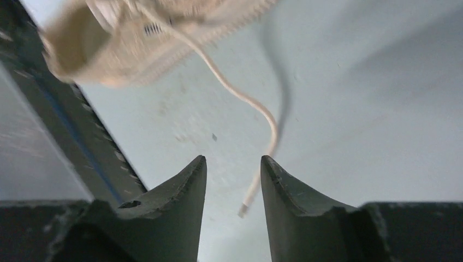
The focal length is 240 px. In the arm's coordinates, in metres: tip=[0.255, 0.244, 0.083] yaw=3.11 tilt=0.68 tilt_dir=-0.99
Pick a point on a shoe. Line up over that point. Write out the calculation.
Shoe: at (110, 48)
Where the gripper would land: (269, 124)
Gap right in the picture ≈ -0.103 m
Gap up in the picture ≈ 0.068 m
Picture right, in the arm's axes = (cos(yaw), sin(yaw)) = (cos(3.11), sin(3.11)) = (-1.000, 0.032)
Picture up, in the arm's axes = (-sin(yaw), cos(yaw)) = (-0.032, -1.000)
Move = gap right × picture right + gap up × picture up = -0.103 × (-1.000, 0.032) + 0.068 × (-0.032, -1.000) = (0.101, -0.071) m
New position = tip + move = (0.255, 0.244) + (0.101, -0.071) = (0.356, 0.173) m
Length of the move = √(0.101² + (-0.071)²) = 0.123 m
Lined up before moving (within 0.02 m)? 0.123 ≥ 0.02, so no
